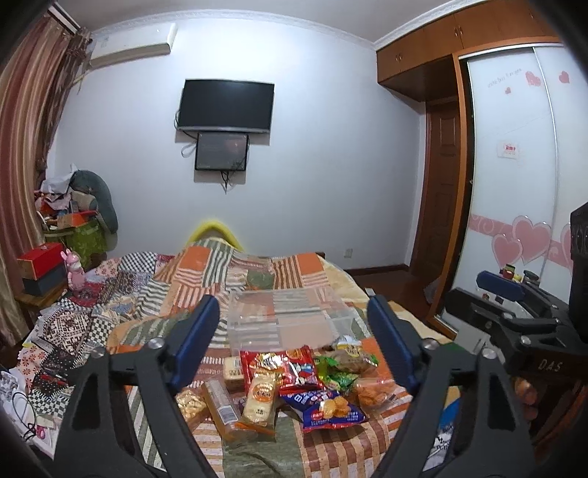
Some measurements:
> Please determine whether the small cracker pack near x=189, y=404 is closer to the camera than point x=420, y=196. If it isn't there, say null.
Yes
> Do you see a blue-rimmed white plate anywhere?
No
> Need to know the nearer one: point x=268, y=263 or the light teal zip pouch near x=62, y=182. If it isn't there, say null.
null
